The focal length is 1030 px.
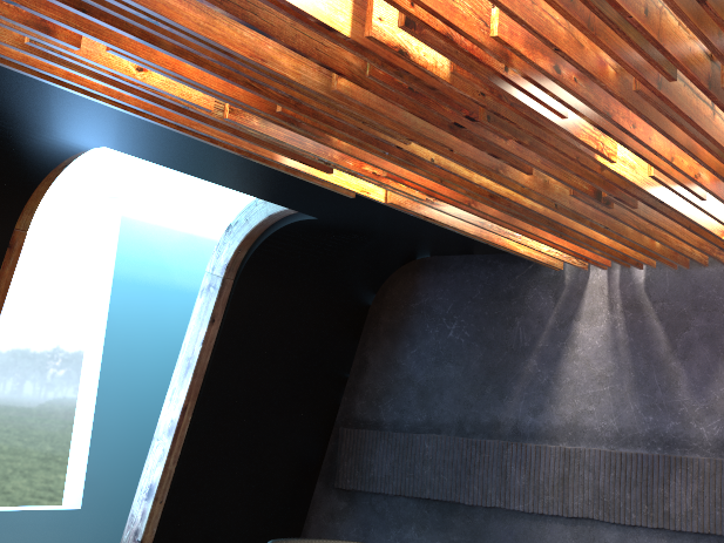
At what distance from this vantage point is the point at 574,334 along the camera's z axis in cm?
711

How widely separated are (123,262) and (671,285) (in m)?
3.92

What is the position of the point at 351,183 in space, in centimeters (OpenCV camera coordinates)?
(-5, -45, 522)

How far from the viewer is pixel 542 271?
733 cm

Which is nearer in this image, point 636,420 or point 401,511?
point 636,420

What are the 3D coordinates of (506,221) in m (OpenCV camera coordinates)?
(0.80, -0.28, 5.67)

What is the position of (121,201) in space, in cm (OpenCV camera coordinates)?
(-180, -53, 771)

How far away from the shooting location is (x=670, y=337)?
22.0 feet

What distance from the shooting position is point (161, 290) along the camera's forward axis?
7999 millimetres

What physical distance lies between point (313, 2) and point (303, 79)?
0.64 m

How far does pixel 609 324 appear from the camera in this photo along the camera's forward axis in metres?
6.98

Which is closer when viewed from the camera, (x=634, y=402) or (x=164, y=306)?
(x=634, y=402)

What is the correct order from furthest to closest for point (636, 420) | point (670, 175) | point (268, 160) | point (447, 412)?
point (447, 412) → point (636, 420) → point (268, 160) → point (670, 175)

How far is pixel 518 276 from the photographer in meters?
7.44

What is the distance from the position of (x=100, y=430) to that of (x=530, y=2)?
218 inches

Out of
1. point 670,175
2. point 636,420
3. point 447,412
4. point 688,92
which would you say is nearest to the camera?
point 688,92

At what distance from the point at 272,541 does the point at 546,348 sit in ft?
9.60

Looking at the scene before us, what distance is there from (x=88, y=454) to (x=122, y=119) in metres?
3.51

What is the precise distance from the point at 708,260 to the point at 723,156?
106 inches

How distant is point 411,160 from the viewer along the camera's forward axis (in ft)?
14.9

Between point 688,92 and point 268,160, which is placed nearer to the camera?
point 688,92

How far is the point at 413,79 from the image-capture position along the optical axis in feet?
11.2

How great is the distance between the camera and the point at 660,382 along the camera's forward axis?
264 inches
